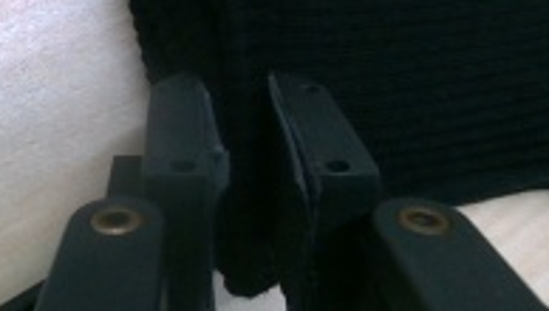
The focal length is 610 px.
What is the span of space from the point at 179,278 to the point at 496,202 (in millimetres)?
100

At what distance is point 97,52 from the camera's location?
0.115m

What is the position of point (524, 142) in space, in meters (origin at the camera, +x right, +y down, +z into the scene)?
(0.050, -0.003, 0.134)

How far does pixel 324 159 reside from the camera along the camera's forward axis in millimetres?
81

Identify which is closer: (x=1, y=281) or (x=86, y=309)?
(x=86, y=309)

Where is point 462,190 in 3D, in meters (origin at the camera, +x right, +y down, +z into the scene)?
(0.035, 0.006, 0.125)

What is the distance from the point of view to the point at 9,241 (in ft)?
0.354

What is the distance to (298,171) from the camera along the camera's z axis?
84 millimetres

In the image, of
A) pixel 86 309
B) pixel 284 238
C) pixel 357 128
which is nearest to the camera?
pixel 86 309

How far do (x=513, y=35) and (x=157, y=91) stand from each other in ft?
0.268

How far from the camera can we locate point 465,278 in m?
0.067

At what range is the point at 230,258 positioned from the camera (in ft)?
0.326

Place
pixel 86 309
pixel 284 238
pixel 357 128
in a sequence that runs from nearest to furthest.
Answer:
pixel 86 309 → pixel 284 238 → pixel 357 128

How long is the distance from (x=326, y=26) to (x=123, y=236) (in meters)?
0.064

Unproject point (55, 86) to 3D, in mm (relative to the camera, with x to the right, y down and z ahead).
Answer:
(-42, -13, 112)

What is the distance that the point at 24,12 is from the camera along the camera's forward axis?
0.357ft

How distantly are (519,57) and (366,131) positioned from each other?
0.141 feet

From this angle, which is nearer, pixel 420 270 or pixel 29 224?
pixel 420 270

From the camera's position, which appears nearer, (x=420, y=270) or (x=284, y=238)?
(x=420, y=270)

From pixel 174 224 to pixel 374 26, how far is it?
0.064m

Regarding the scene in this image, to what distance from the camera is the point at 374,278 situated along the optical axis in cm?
7.6

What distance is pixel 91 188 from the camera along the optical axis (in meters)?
0.115
